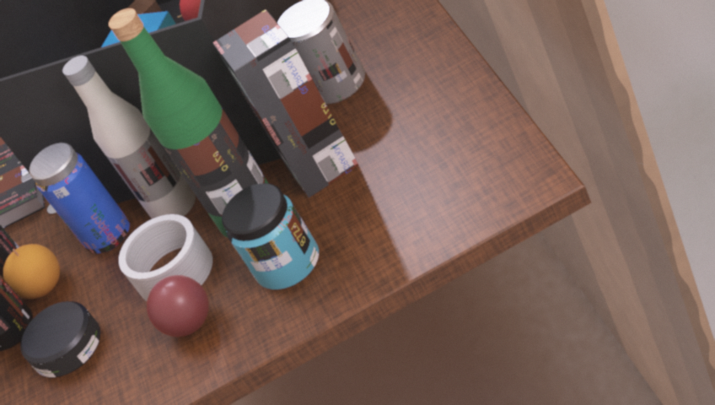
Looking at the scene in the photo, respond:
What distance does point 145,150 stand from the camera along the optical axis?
4.941 ft

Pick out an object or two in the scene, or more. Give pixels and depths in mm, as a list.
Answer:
- jar [79, 197]: 1519 mm

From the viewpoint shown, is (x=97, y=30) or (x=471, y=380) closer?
(x=97, y=30)

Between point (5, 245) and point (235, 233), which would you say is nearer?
point (235, 233)

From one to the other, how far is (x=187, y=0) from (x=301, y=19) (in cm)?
26.4

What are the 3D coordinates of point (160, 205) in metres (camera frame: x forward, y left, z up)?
(1.555, 0.230, -0.003)

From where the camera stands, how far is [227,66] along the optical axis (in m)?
1.438

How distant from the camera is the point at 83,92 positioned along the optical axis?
1452 millimetres

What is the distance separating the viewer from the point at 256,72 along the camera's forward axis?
1.392 meters

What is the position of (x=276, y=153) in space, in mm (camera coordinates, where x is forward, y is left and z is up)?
(1573, 95, 57)

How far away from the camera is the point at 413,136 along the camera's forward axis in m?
1.515

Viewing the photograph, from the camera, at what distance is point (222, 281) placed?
1.473 meters

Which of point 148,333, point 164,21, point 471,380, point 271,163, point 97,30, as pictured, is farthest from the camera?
point 471,380

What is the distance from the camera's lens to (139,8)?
1852mm

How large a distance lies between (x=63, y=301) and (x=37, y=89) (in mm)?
247

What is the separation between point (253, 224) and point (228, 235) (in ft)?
0.142

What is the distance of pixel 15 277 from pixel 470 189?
0.536m

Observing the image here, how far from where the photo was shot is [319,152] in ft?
4.865
